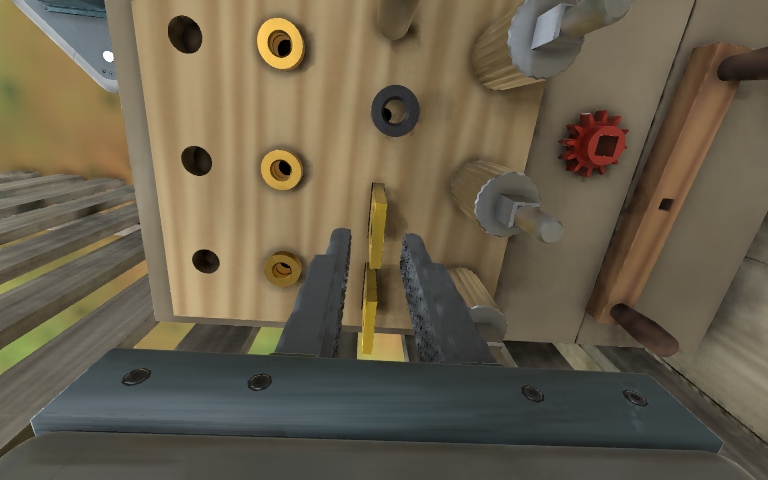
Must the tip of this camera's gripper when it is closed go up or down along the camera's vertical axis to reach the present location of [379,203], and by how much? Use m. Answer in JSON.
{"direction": "up", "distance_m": 0.030}

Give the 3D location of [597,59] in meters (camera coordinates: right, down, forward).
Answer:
(0.181, -0.153, 0.277)

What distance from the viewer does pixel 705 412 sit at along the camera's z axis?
0.346m

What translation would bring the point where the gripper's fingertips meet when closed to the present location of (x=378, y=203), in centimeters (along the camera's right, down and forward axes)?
(0.1, -3.0, 0.9)

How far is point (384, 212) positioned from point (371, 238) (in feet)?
0.089

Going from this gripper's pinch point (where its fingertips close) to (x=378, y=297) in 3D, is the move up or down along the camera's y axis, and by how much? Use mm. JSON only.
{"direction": "down", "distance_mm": 51}

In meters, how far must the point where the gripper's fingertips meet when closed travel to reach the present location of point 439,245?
0.110

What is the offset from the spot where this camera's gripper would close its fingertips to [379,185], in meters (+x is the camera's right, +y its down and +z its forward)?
(0.001, -0.052, 0.070)

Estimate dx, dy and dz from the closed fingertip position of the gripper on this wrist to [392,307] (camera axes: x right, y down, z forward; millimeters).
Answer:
(14, 61, 115)

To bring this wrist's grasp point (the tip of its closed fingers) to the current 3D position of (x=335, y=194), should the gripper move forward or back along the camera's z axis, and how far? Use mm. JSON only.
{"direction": "forward", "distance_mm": 74}

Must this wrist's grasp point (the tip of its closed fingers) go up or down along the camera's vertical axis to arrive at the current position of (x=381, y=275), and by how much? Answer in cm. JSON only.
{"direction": "down", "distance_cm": 2.8}

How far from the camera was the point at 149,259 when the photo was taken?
32.0 centimetres

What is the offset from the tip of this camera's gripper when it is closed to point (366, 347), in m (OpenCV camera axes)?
(-0.009, 0.079, 0.048)

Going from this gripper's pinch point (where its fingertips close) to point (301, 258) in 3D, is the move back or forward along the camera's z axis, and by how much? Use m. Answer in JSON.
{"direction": "forward", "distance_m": 0.093}

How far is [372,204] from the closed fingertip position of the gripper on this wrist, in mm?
74

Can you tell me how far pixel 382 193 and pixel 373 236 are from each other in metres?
0.040

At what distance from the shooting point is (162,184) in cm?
27.3

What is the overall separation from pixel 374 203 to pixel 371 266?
0.045 meters

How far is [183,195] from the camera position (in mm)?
276

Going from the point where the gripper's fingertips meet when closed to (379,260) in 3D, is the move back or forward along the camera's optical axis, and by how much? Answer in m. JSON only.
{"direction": "forward", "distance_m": 0.023}
